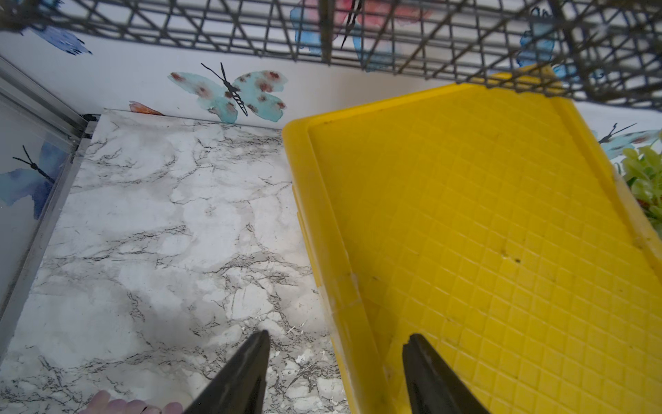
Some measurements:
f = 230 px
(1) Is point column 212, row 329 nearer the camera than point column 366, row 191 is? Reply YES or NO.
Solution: NO.
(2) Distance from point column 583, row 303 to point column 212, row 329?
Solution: 0.345 m.
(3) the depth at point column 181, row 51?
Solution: 0.257 m.
